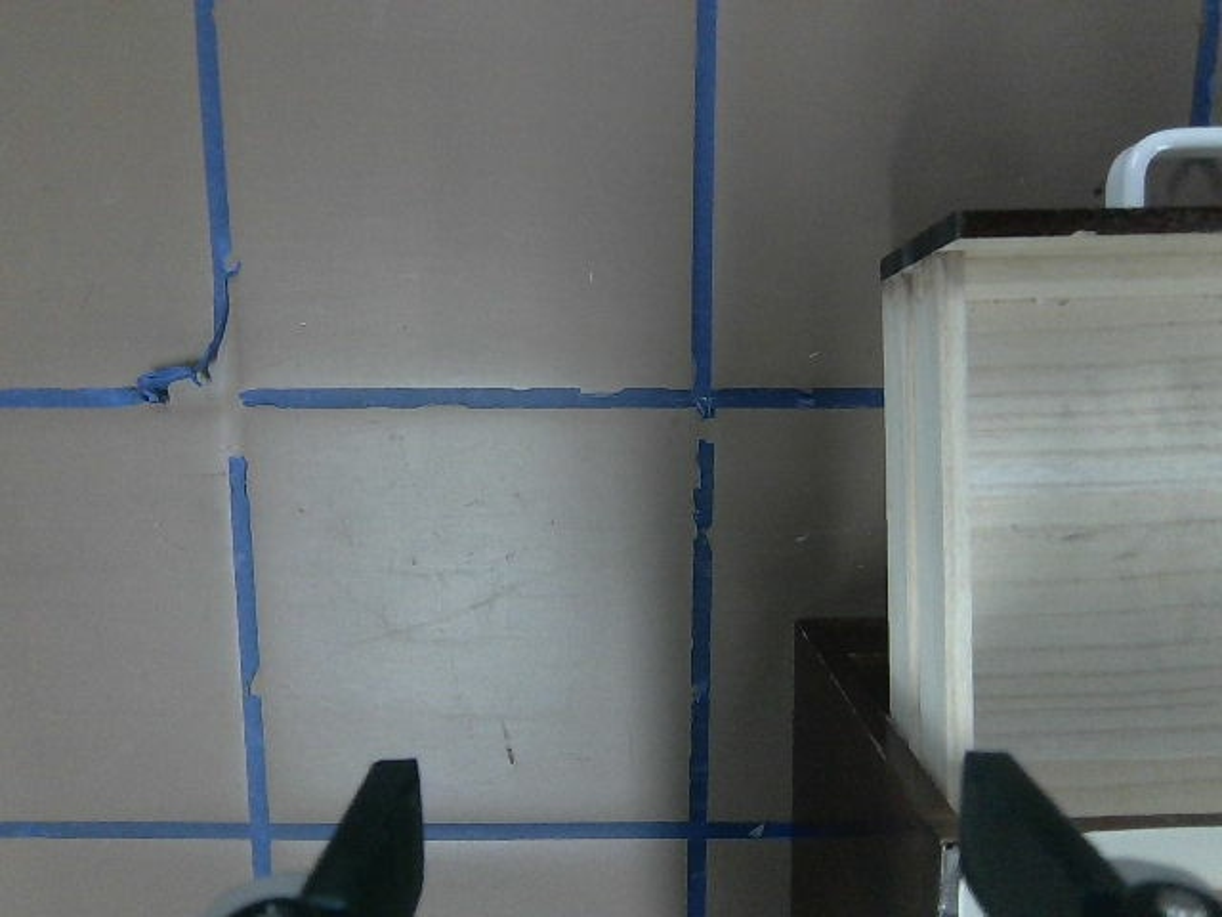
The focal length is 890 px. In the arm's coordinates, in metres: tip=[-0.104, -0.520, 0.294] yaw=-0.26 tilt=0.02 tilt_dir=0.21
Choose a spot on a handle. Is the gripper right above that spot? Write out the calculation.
Handle: at (1180, 142)
Spot straight below the gripper: (636, 511)
Offset right in the picture ≈ 0.188 m
Offset up in the picture ≈ 0.147 m
Picture right, in the arm's axes = (cos(yaw), sin(yaw)) = (cos(-0.26), sin(-0.26)) = (0.966, -0.257)
Picture up, in the arm's axes = (-sin(yaw), cos(yaw)) = (0.257, 0.966)
Move = offset right * picture right + offset up * picture up = 0.188 * (0.966, -0.257) + 0.147 * (0.257, 0.966) = (0.219, 0.094) m
Goal = tip + move = (-0.104, -0.520) + (0.219, 0.094) = (0.115, -0.426) m
Length of the move = sqrt(0.219^2 + 0.094^2) = 0.238 m
Lined up (within 0.02 m)? 0.238 >= 0.02, so no
